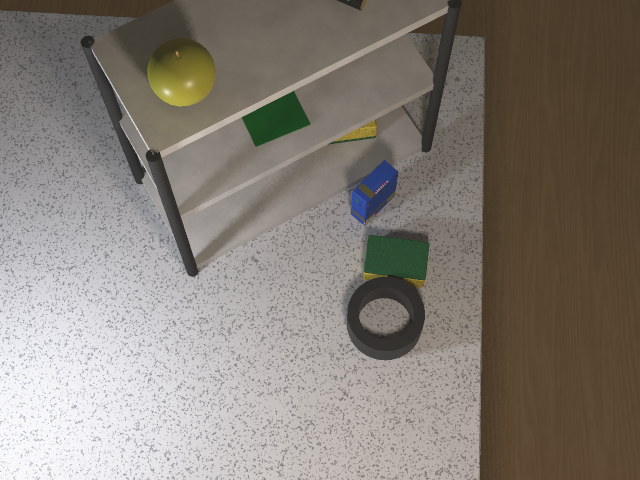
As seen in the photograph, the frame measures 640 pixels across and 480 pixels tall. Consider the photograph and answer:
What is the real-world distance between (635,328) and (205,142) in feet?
4.273

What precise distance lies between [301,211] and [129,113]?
1.387ft

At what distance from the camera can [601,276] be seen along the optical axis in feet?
7.858

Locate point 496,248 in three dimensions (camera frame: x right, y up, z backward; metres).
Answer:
(0.398, -0.019, -2.420)

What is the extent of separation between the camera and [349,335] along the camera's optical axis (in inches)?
59.58

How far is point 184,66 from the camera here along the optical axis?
1162mm

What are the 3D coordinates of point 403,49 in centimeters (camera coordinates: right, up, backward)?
(11.3, 25.9, -146.0)

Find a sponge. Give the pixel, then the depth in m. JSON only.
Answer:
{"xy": [396, 259], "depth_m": 1.521}

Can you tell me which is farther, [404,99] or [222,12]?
[404,99]

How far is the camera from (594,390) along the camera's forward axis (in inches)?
90.59

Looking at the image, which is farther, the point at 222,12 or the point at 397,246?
the point at 397,246

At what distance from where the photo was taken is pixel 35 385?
4.911 feet

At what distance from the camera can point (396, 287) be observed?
149.6 centimetres

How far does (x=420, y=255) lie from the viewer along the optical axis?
152.4 centimetres

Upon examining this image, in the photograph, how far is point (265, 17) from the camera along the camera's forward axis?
4.144 feet

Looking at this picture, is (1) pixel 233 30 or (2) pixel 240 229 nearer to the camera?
(1) pixel 233 30

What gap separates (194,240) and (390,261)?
0.286 meters

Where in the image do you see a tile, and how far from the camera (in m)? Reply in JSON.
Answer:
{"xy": [276, 119], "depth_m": 1.419}

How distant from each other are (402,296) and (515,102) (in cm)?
117.8
